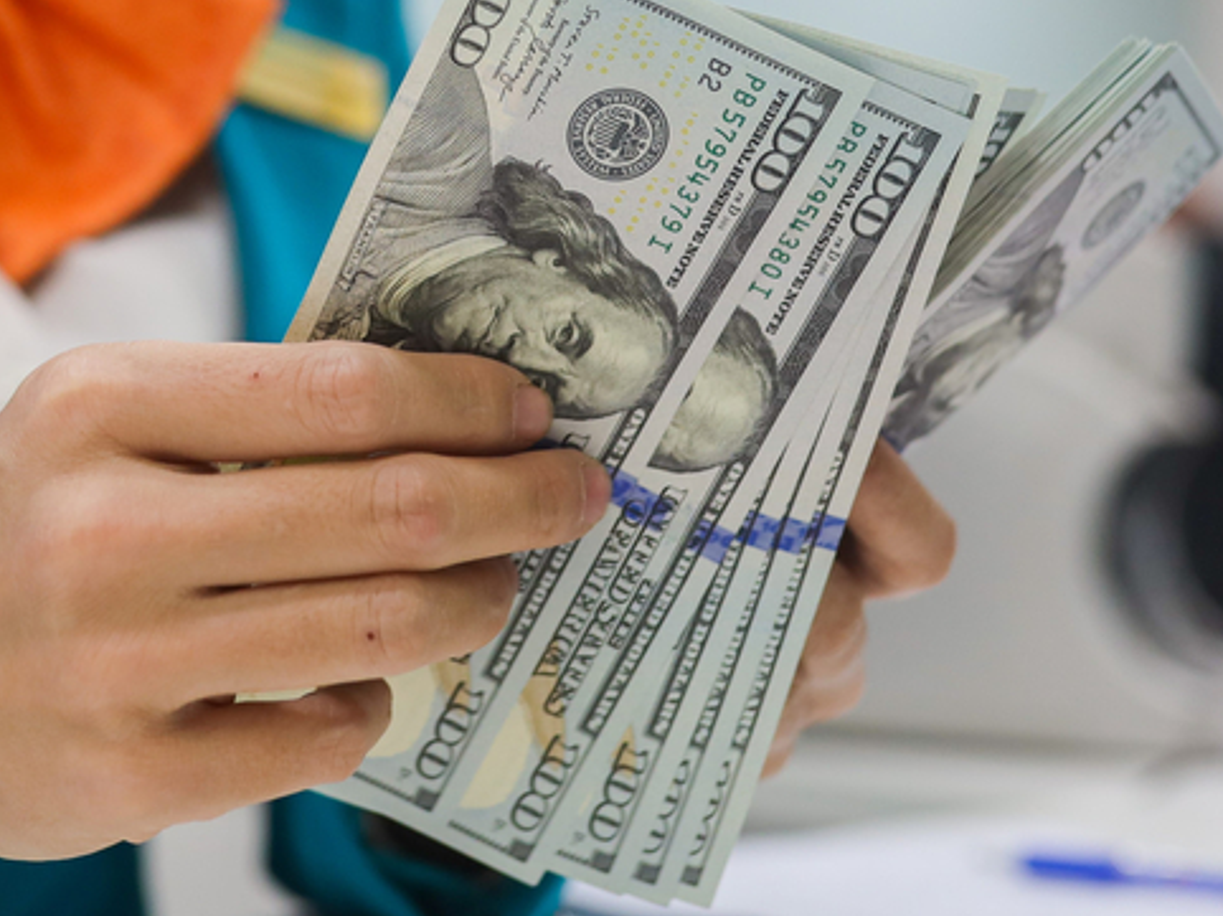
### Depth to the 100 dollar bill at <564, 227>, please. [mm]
308 millimetres

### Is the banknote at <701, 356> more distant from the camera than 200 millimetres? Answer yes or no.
yes

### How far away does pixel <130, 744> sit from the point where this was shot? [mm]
288 millimetres

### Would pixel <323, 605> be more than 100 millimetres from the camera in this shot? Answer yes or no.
yes

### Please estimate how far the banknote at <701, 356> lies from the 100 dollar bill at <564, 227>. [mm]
34 millimetres

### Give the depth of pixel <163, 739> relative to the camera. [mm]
290 millimetres

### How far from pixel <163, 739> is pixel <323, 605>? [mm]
33 millimetres

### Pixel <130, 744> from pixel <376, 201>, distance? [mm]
91 millimetres

